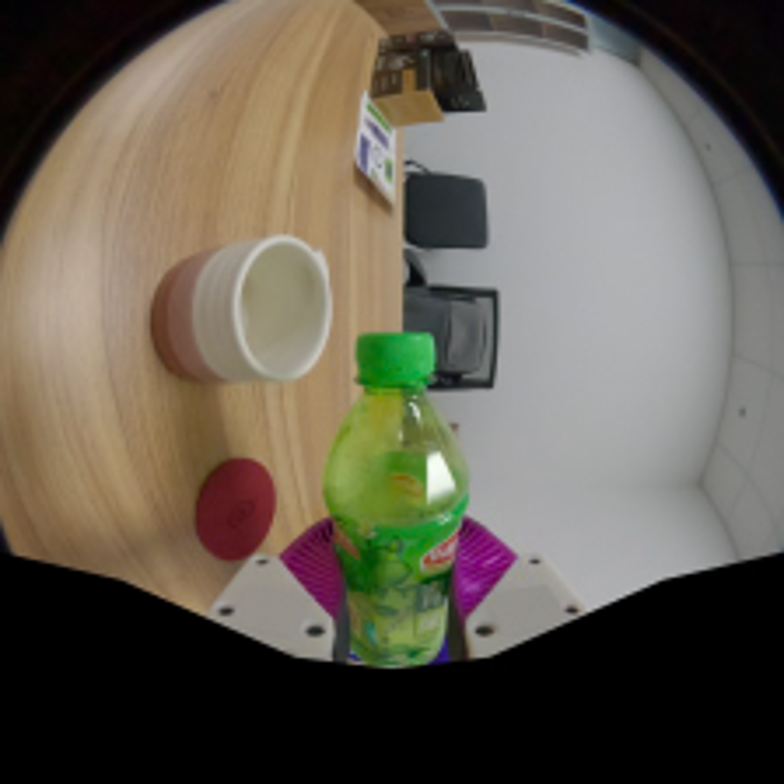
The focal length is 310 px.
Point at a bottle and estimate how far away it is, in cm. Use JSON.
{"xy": [397, 491], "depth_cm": 9.1}
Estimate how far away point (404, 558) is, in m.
0.091
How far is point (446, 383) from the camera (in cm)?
117.1
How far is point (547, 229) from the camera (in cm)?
122.8
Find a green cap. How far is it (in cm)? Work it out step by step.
Position in the image: (397, 355)
Endpoints: (358, 362), (435, 362)
Size in the image = 435 - 358 = 77 px
Actual size ≈ 2.5 cm
Distance = focal length · actual size / size in the image = 310 · 2.5 / 77 = 10.1 cm
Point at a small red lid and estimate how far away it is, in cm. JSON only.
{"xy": [239, 498], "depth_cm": 20.7}
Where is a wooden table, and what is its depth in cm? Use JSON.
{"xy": [194, 176], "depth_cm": 12.6}
